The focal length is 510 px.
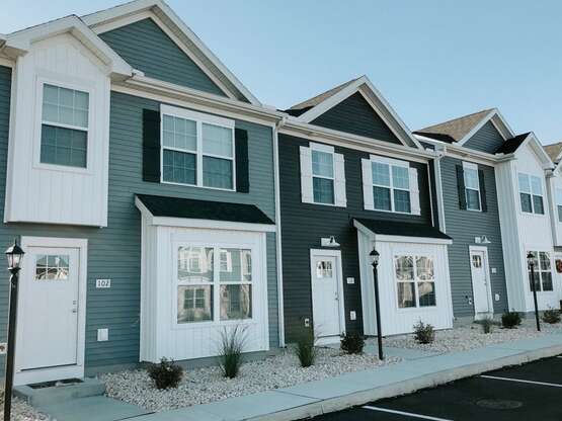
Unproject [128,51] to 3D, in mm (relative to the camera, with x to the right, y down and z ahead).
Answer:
(-3116, -3254, 10461)

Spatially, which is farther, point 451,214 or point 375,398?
point 451,214

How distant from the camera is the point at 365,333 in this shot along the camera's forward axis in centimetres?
1354

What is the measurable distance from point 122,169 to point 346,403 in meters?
5.96

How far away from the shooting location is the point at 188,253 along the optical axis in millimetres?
9924

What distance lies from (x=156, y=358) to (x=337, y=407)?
3.68m

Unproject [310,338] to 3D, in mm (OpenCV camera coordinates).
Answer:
(581, 2525, 9986)

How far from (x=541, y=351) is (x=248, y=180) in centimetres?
737

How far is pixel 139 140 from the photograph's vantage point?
1016 cm

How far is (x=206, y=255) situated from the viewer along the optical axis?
10.2 metres

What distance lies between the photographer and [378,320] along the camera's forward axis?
405 inches

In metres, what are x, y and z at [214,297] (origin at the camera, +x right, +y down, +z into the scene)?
(-1.32, 1.72, 10.13)

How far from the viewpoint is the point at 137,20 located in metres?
10.7

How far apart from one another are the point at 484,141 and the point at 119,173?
44.7 ft

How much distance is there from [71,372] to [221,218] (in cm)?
382

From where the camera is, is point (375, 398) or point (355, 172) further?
point (355, 172)

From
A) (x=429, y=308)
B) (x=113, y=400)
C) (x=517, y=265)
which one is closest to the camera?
(x=113, y=400)

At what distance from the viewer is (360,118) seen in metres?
14.9

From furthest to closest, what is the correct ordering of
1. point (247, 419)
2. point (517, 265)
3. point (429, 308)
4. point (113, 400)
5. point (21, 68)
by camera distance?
point (517, 265) > point (429, 308) > point (21, 68) > point (113, 400) > point (247, 419)

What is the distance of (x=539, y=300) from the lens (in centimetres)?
1803

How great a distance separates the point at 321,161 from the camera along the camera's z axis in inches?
540

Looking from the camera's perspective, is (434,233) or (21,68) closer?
(21,68)

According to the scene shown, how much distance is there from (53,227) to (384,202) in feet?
30.7
